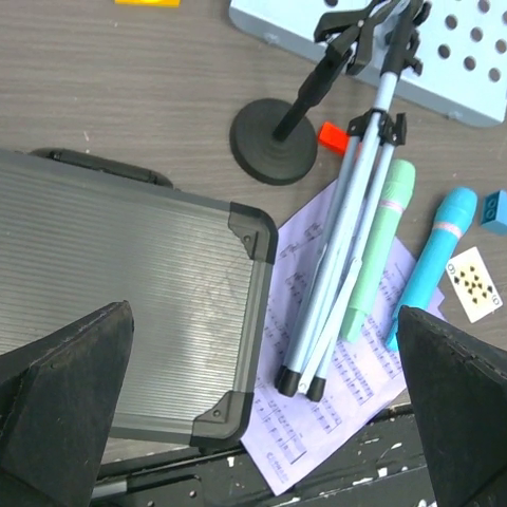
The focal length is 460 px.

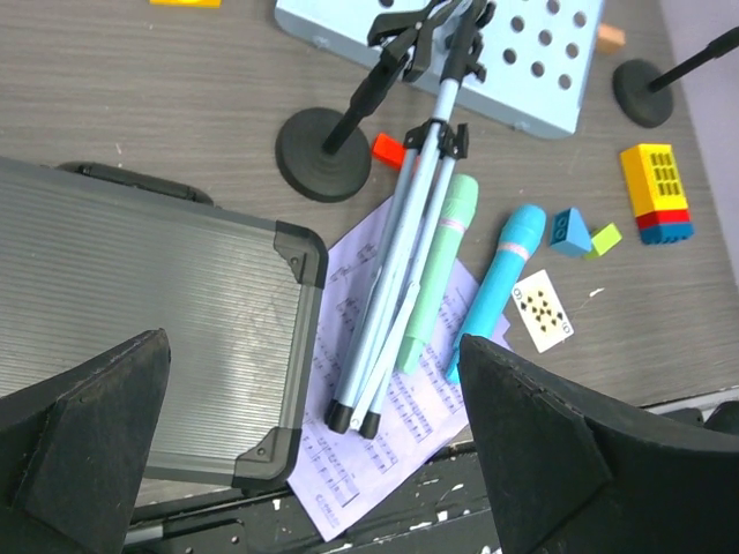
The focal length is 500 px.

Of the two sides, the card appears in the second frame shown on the right.
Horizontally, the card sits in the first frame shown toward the right.
